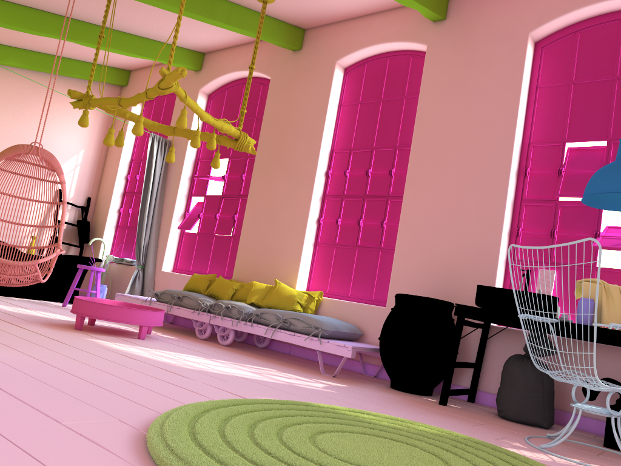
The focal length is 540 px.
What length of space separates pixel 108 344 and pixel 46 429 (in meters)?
2.53

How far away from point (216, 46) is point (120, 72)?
248 centimetres

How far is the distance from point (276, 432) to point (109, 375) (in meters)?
1.33

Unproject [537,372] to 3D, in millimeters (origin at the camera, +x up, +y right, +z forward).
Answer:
(-1002, 1706, 4051)

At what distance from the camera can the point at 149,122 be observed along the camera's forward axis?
5764 mm

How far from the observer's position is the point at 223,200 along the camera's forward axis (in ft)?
25.4

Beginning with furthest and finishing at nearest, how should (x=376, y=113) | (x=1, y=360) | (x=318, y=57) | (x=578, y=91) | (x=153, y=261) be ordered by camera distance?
(x=153, y=261), (x=318, y=57), (x=376, y=113), (x=578, y=91), (x=1, y=360)

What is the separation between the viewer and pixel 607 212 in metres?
8.31

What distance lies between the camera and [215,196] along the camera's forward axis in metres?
7.85

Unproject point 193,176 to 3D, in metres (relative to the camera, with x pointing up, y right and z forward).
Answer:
(0.96, -1.78, 8.21)

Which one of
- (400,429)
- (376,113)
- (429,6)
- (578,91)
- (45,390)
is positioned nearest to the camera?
(45,390)

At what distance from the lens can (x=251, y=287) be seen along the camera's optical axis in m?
6.08

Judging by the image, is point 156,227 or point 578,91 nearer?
point 578,91

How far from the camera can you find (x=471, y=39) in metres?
5.55

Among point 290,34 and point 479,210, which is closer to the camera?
point 479,210

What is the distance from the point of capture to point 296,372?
185 inches

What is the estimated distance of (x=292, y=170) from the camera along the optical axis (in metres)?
6.73

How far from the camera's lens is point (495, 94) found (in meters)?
5.27

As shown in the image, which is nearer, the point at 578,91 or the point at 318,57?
the point at 578,91

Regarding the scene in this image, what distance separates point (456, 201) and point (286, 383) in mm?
2514

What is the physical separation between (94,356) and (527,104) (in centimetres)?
446

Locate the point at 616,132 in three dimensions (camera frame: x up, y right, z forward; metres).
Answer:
(0.94, 2.69, 4.73)

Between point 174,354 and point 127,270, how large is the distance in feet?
14.4
